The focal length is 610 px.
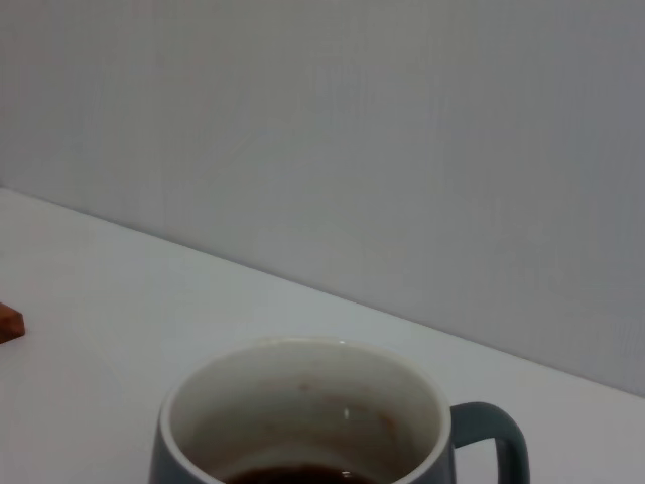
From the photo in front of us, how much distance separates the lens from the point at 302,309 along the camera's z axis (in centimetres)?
45.3

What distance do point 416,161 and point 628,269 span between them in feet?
0.448

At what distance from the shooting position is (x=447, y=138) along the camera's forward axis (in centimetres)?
37.2

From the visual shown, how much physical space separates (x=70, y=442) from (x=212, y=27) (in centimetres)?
30.1

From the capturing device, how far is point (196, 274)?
1.673 feet

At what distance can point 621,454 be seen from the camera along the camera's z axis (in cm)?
31.5

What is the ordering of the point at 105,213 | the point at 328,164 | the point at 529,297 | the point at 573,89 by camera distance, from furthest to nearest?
1. the point at 105,213
2. the point at 328,164
3. the point at 529,297
4. the point at 573,89

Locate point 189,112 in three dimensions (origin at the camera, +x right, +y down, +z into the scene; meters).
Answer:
(-0.113, -0.106, 0.497)

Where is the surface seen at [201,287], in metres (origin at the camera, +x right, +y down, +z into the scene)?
(-0.102, 0.035, 0.487)

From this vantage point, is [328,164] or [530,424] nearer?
[530,424]

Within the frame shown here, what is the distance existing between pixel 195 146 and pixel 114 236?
141mm

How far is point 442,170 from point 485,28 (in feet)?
0.279

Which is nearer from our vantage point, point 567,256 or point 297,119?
point 567,256

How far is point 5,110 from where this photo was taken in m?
0.654

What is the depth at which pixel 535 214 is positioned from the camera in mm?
355

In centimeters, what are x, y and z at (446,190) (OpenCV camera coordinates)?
(7.4, -3.3, 38.2)

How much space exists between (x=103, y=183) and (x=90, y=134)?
1.85 inches

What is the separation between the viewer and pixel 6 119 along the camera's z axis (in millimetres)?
659

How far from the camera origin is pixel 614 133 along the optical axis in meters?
0.319

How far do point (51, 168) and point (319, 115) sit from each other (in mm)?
357

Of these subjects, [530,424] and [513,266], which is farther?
[513,266]

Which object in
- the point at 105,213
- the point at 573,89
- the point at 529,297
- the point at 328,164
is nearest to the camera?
the point at 573,89

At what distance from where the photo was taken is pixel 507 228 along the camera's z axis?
367 mm
